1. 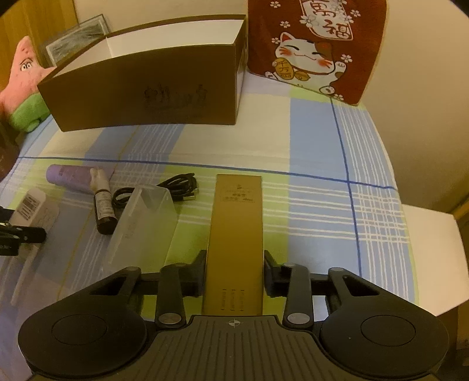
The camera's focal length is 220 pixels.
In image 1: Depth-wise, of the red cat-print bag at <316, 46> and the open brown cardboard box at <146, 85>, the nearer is the open brown cardboard box.
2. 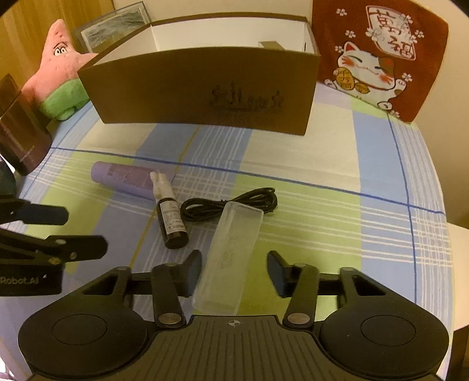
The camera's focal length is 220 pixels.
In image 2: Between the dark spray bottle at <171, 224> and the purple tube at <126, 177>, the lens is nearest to the dark spray bottle.
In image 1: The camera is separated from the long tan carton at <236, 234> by 12.8 cm.
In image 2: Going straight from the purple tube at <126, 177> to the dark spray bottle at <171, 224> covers 9.4 cm.
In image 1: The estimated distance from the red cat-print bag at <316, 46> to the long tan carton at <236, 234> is 34.2 cm.
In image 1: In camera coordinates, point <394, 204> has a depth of 22.2 cm.
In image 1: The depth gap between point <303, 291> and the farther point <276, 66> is 27.1 cm.
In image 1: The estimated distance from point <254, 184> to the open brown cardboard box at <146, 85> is 20.9 cm.
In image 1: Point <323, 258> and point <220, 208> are 11.8 cm apart.
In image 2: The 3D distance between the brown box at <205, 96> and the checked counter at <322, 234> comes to 21.2 cm.
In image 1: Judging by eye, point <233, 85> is 23.7 cm from the camera.
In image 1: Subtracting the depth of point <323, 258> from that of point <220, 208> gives -5.5 cm.
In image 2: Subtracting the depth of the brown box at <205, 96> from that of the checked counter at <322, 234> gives -4.5 cm.
